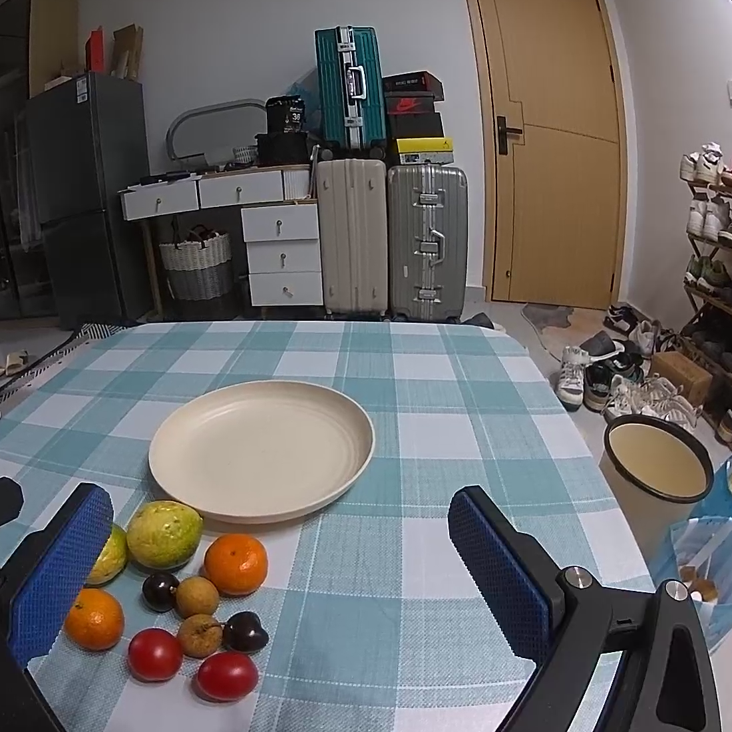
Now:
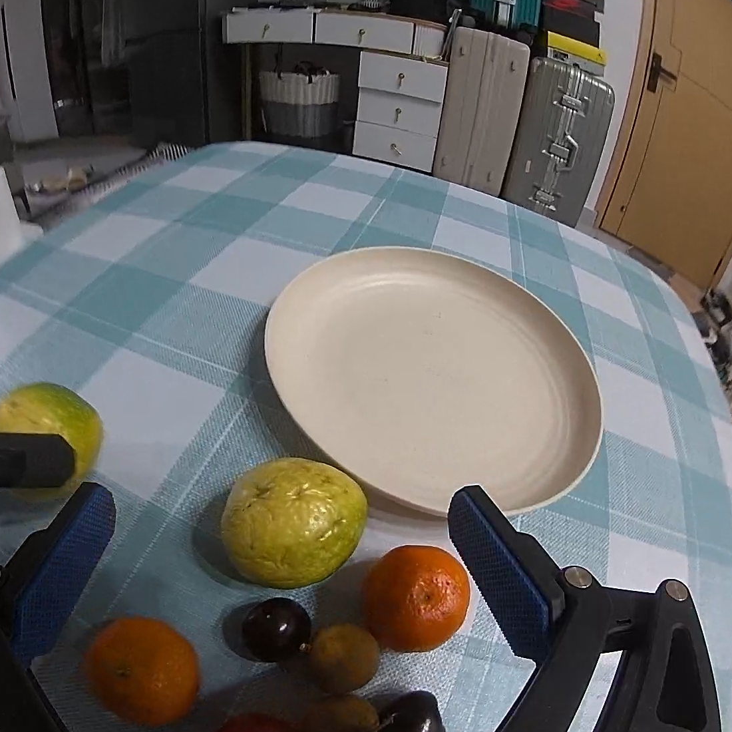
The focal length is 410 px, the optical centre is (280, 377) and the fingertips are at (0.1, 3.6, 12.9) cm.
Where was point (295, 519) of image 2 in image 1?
[156, 521]
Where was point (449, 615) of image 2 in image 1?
[255, 567]
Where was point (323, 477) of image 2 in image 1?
[170, 503]
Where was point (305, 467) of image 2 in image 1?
[161, 501]
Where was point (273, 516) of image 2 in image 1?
[145, 521]
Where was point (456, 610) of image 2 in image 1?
[258, 563]
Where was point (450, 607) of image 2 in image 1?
[253, 561]
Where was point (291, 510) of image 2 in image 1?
[153, 517]
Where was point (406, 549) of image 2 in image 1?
[224, 537]
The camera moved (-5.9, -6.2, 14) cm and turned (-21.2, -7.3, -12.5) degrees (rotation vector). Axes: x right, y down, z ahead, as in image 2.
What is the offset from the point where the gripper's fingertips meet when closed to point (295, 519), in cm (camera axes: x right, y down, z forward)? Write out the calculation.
In image 1: (156, 521)
Lens distortion: noticeable, but triangulation still works here
With the camera's turn undone = (156, 521) rotated by (21.2, 7.3, 12.5) degrees = (206, 341)
Disparity in y = 341 - 519 = -178 px
Pixels from centre = 341 - 377 = -36 px
Depth = (focal length * move down - pixels from centre * move ahead) / disparity = (410 * (-6.2) - (-36) * 14) / (-178) = (-2542 - (-504)) / (-178) = -2038 / (-178) = 11.4 cm
Right of the camera: about 0.4 cm
Down from the camera: about 4.2 cm
From the fingertips = (right, down, depth) - fingertips = (0.4, 4.2, 11.4) - (0.1, 3.6, 12.9) = (0.3, 0.6, -1.5) cm
Would closing now pinch that exact spot? yes
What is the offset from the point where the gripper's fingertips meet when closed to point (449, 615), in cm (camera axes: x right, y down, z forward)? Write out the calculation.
In image 1: (255, 567)
Lens distortion: too large to triangulate
Depth: about 11.2 cm
Right of the camera: about 5.7 cm
Down from the camera: about 8.0 cm
From the fingertips = (right, down, depth) - fingertips = (5.7, 8.0, 11.2) - (0.1, 3.6, 12.9) = (5.6, 4.4, -1.7) cm
Would closing now pinch that exact spot? no
